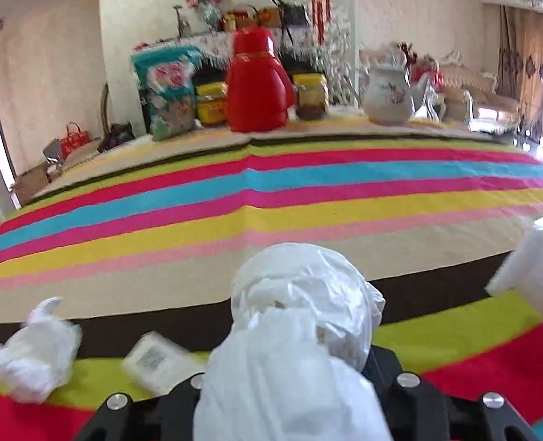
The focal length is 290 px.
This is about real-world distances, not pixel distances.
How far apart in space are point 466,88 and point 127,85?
4.406 m

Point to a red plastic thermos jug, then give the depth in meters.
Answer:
(258, 84), 0.560 meters

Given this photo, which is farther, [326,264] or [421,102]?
[421,102]

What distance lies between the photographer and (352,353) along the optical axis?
7.9 cm

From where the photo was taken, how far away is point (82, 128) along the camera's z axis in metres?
3.063

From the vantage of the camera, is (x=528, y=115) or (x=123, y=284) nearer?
(x=123, y=284)

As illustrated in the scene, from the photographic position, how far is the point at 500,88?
3.447 metres

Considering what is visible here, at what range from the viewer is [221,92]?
2.130 ft

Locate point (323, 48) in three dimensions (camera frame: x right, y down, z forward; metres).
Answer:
(0.404, -1.547, 2.224)

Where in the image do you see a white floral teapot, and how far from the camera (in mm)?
[389, 93], 561 mm

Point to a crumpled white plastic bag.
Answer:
(302, 370)

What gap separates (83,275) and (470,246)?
396 mm

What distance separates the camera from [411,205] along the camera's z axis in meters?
0.302

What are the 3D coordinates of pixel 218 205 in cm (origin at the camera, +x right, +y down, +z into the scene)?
(-6.3, -1.9, 33.8)

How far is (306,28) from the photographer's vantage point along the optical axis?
7.100 feet

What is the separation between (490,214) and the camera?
27.4cm

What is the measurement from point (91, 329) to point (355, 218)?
0.887 ft

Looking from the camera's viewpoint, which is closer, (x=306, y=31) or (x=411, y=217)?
(x=411, y=217)

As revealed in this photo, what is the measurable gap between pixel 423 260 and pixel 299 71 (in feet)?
8.244

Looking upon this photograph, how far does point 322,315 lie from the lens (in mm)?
83
